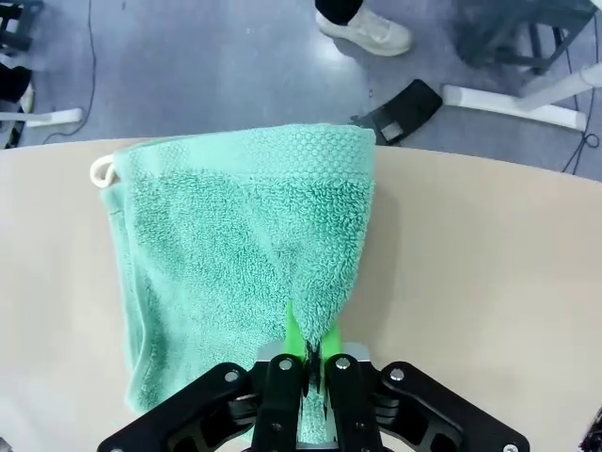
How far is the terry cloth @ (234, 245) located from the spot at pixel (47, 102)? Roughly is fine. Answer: Approx. 185 cm
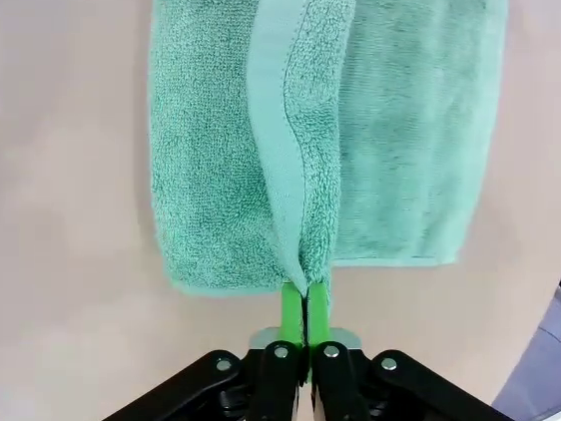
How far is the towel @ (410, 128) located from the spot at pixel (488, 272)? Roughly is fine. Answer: Approx. 14 cm
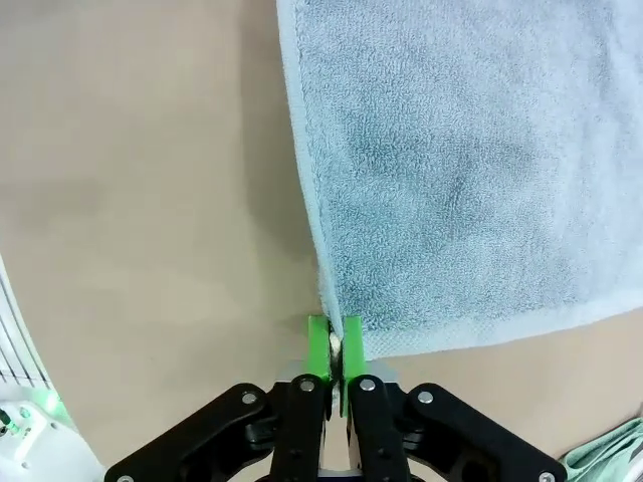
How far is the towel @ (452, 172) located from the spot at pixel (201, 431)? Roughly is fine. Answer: Approx. 14 cm
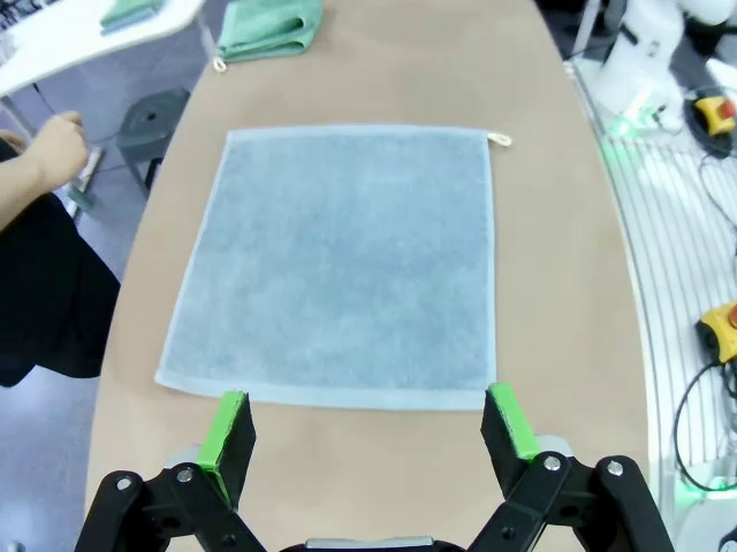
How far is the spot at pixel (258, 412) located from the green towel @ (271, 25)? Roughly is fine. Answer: Approx. 61 cm
